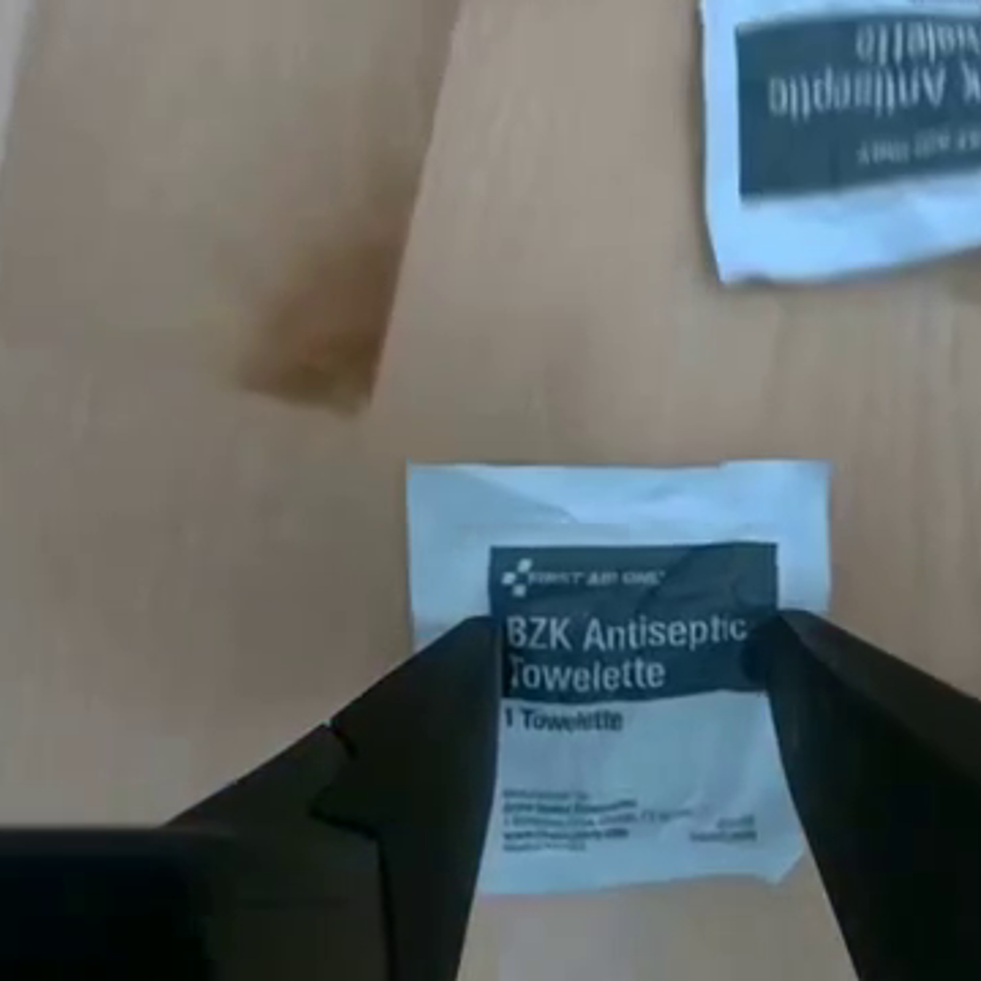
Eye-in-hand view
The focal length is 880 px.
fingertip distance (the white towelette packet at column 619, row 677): 0.004 meters
